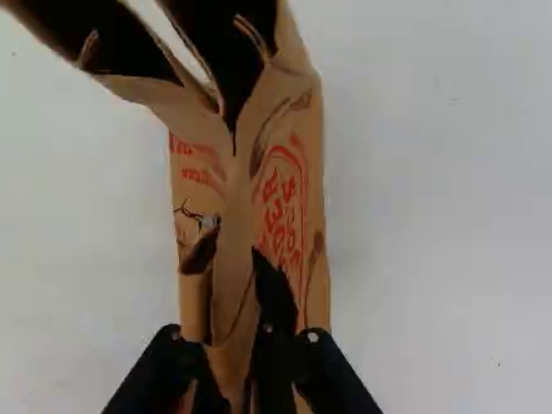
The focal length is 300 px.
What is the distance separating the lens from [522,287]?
0.465 m

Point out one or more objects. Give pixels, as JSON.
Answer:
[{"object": "brown paper grocery bag", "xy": [284, 203]}]

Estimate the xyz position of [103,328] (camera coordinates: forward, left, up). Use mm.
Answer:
(415, 258, -181)

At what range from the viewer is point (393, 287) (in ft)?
1.446

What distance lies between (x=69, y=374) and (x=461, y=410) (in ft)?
2.180

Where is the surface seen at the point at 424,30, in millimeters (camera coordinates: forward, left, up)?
(338, -158, 190)

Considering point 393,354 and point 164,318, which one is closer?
point 164,318

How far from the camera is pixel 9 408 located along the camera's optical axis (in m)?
0.450

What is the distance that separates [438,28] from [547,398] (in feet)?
2.120

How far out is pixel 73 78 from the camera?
0.308 metres

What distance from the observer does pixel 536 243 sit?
17.43 inches

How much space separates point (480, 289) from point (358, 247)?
0.650 ft

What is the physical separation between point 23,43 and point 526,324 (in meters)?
0.772

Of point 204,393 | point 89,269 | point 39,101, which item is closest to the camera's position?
point 204,393

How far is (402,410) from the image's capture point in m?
0.529

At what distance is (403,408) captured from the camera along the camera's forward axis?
52.8 centimetres

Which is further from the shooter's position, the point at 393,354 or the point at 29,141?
the point at 393,354

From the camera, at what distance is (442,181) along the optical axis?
39.7cm
